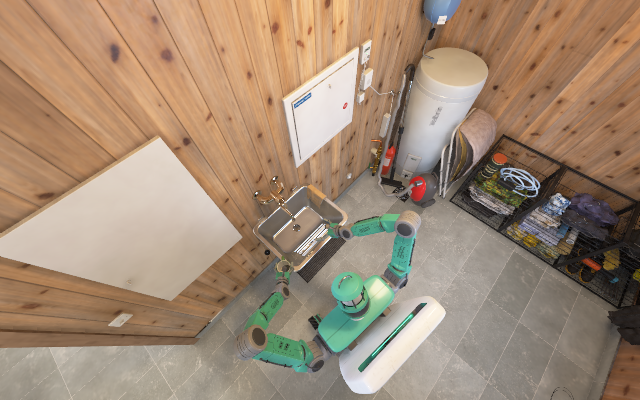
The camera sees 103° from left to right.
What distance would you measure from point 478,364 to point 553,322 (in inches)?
31.66

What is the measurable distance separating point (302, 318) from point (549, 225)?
2340 mm

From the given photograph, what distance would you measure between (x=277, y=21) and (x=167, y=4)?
0.413 meters

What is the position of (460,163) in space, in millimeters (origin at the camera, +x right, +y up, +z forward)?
(1319, 343, 2383)

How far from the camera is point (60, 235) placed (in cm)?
83.9

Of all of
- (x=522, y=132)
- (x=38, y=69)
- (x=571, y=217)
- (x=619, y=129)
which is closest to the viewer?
(x=38, y=69)

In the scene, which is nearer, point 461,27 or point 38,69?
point 38,69

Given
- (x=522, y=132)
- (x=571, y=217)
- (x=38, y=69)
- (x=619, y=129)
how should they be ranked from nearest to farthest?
(x=38, y=69) < (x=619, y=129) < (x=571, y=217) < (x=522, y=132)

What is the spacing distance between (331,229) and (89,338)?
1.309 meters

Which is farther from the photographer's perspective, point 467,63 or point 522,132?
point 522,132

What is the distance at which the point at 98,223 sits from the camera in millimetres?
912

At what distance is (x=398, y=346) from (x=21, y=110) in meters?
1.211

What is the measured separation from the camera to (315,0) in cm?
106.5

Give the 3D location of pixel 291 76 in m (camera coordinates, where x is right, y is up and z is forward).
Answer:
(-0.137, 0.594, 1.221)

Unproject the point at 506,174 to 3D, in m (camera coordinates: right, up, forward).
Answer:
(1.802, 0.246, 2.452)

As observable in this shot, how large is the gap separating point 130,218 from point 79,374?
224.7 cm

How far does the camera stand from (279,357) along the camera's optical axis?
1.023 metres

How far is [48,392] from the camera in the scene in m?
2.106

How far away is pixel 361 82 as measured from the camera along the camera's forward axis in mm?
1716

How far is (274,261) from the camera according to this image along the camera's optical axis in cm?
251.4

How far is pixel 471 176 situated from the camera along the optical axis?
7.915ft

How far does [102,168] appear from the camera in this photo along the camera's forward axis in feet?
2.741
